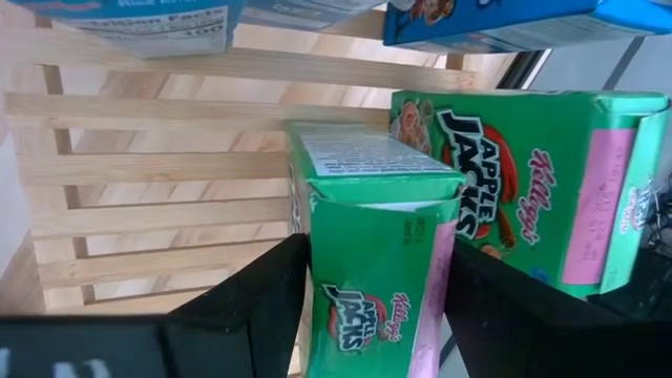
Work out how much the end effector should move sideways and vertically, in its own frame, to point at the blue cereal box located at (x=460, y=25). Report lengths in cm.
right: 3.9 cm and up: 7.0 cm
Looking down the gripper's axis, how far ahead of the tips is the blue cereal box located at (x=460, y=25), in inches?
~2.3 in
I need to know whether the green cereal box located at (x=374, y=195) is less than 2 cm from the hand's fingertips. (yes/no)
no
